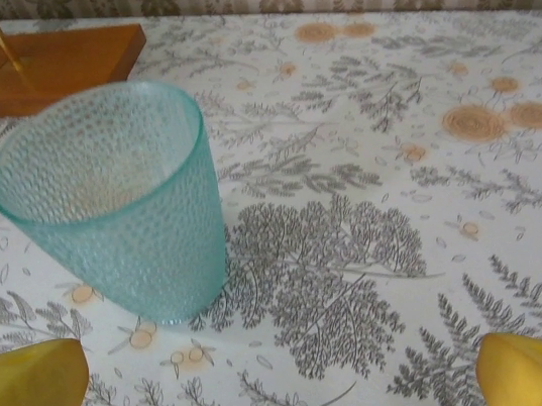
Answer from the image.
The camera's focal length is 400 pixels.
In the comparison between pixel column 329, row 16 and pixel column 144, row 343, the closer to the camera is pixel column 144, row 343.
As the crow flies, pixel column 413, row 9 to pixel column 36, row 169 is 387 mm.
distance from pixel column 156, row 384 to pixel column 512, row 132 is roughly 264 mm
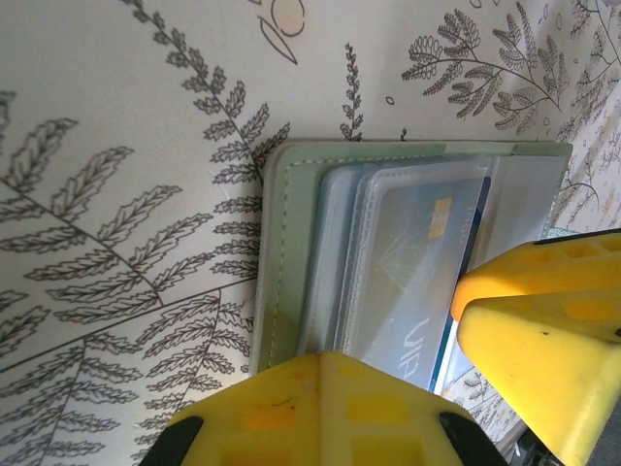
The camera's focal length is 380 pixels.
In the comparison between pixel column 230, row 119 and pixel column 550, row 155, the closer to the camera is pixel column 230, row 119.
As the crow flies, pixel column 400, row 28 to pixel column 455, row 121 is 37 mm.
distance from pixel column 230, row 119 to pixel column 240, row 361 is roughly 53 mm
